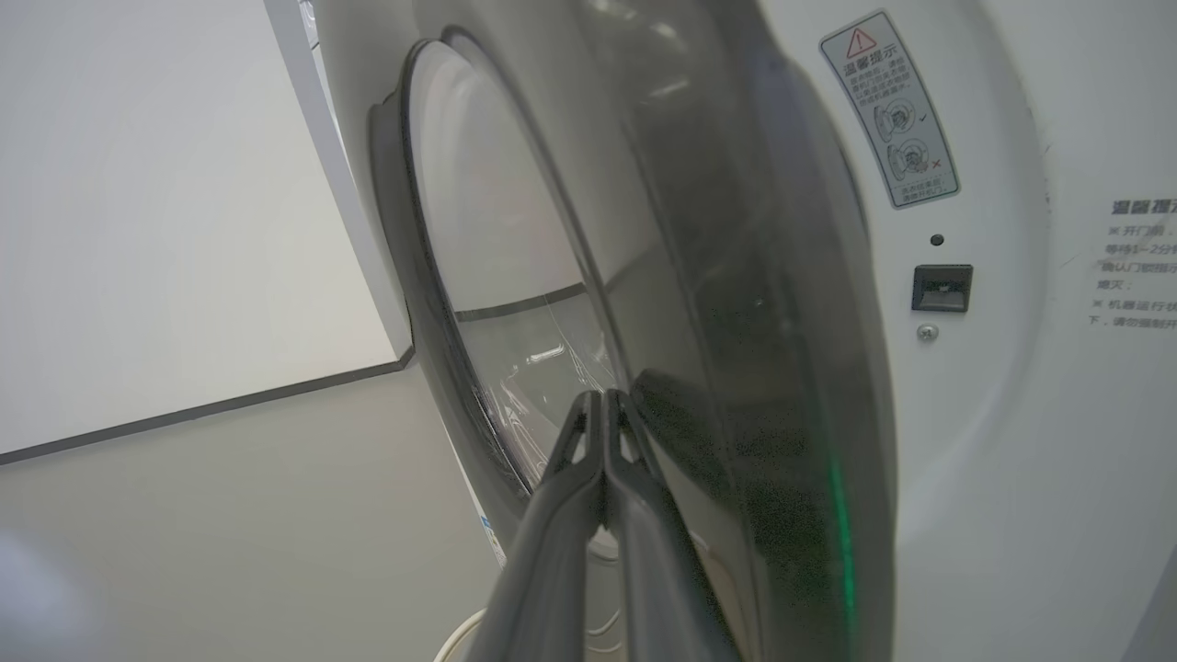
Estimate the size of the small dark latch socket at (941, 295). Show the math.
True size ~ 1.8 cm
Edges: (941, 312), (943, 265)
Apparent size = sqrt((943 - 941)**2 + (312 - 265)**2) = 47 px
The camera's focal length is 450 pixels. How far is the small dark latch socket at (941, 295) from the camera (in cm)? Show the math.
Distance from the camera = focal length * true size / apparent size = 450 * 1.8 / 47 = 17.2 cm
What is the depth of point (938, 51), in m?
0.139
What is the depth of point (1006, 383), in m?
0.162
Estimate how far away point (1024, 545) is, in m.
0.168
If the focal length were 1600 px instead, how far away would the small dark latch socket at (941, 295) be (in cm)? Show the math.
Distance from the camera = focal length * true size / apparent size = 1600 * 1.8 / 47 = 61.3 cm
